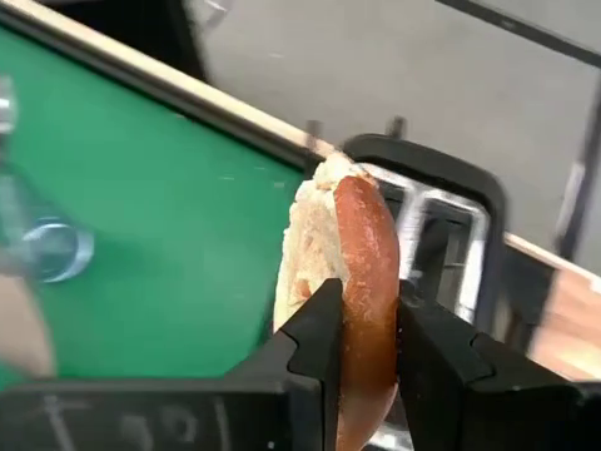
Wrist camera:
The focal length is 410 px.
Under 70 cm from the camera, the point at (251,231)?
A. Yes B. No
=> A
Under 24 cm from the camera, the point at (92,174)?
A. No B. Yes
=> A
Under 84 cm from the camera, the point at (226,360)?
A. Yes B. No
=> A
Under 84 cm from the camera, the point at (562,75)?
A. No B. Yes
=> A
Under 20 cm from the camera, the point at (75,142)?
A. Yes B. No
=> B
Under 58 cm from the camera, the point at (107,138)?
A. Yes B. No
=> A
